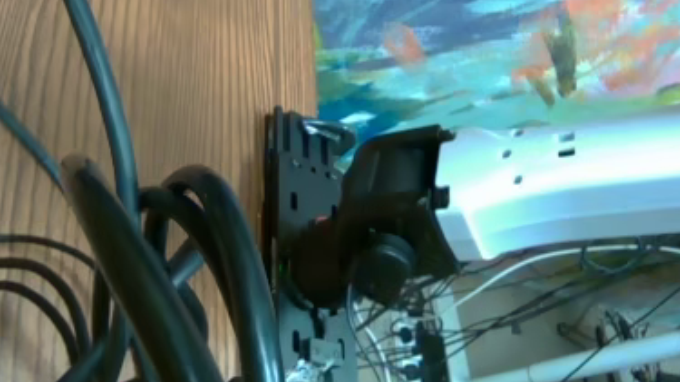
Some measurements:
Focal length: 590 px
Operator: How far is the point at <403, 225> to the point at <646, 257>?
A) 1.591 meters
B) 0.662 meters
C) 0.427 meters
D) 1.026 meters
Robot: D) 1.026 meters
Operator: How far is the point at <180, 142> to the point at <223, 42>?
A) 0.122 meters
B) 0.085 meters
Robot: A) 0.122 meters
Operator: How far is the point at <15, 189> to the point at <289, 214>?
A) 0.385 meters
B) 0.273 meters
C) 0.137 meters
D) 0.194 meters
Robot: D) 0.194 meters
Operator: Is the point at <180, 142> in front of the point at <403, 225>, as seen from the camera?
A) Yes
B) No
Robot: B) No
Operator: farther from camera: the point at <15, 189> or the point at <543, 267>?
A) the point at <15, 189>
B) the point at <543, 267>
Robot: B) the point at <543, 267>
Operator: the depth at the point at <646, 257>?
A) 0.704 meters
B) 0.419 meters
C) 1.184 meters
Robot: C) 1.184 meters
